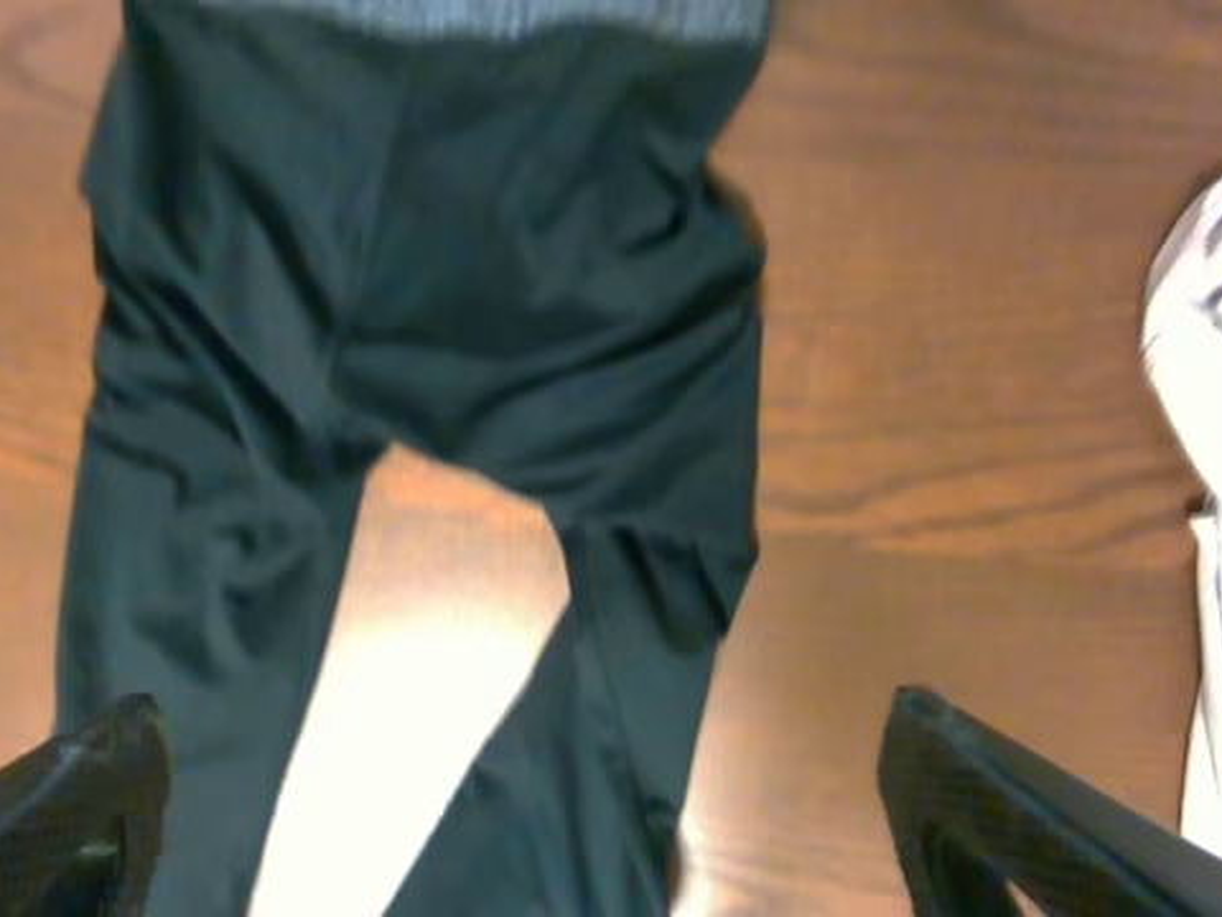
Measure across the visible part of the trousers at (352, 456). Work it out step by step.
True size: about 37.2 cm
Edges: (82, 449), (754, 467)
Size in the image = sqrt((754 - 82)^2 + (467 - 449)^2) = 672 px
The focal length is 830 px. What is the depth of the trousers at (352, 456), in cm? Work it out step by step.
Distance from the camera = focal length * true size / size in the image = 830 * 37.2 / 672 = 45.9 cm
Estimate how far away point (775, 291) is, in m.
0.410
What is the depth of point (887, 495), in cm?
39.8
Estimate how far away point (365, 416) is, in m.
0.431
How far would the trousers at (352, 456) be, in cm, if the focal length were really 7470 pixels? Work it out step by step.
Distance from the camera = focal length * true size / size in the image = 7470 * 37.2 / 672 = 413.5 cm
